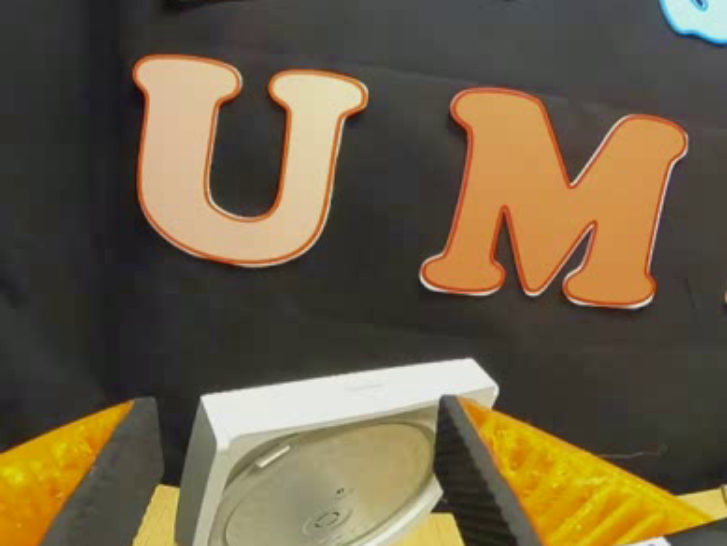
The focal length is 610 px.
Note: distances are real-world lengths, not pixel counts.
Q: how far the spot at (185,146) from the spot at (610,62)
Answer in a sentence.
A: A straight line from the spot at (185,146) to the spot at (610,62) would be 0.607 m long.
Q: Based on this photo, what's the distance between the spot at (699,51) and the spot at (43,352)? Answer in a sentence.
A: From the spot at (699,51) to the spot at (43,352) it is 1.134 m.
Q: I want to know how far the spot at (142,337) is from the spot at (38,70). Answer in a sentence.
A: The spot at (38,70) lies at a distance from the spot at (142,337) of about 0.466 m.
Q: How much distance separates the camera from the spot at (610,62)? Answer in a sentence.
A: Looking through the camera, the spot at (610,62) is about 0.745 m away.
